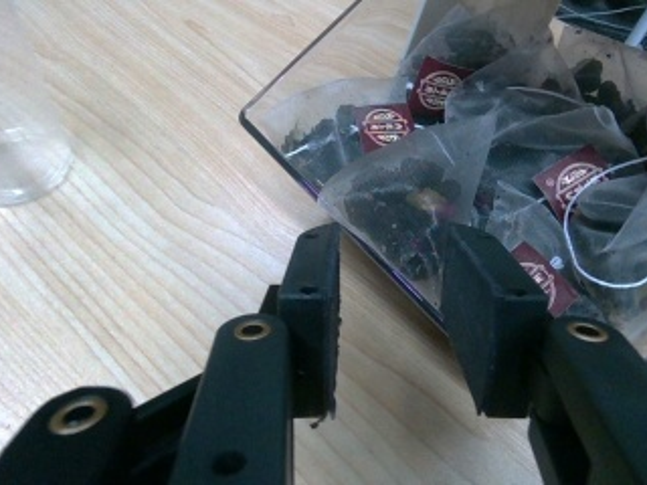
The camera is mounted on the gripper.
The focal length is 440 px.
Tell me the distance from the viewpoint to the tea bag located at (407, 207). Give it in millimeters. Roughly 123 millimeters.
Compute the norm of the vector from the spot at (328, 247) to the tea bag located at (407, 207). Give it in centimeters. Just about 3.9 centimeters.
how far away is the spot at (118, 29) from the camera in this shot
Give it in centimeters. Close to 30.4 centimeters.
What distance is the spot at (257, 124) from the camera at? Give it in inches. 5.7 inches.
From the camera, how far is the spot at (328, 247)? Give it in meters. Looks like 0.094 meters.
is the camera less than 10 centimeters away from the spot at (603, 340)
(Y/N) Y.
